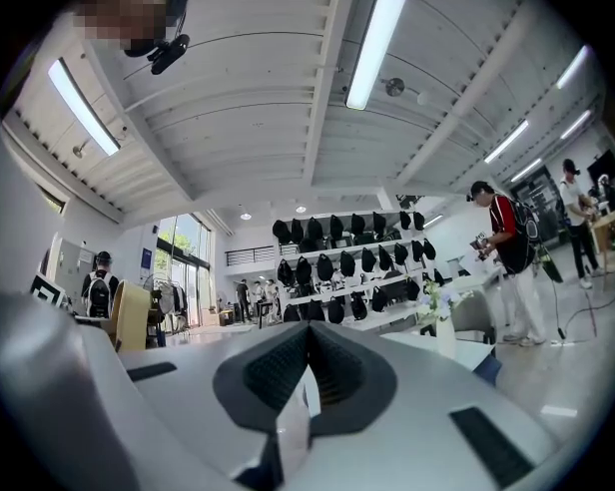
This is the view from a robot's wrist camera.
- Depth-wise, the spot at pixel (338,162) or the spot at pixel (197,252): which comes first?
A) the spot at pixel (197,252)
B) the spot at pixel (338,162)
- B
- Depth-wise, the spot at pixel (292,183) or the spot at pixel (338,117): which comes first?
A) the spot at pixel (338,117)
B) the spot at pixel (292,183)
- A
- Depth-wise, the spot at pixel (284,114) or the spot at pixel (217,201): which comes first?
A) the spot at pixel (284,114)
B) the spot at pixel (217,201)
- A
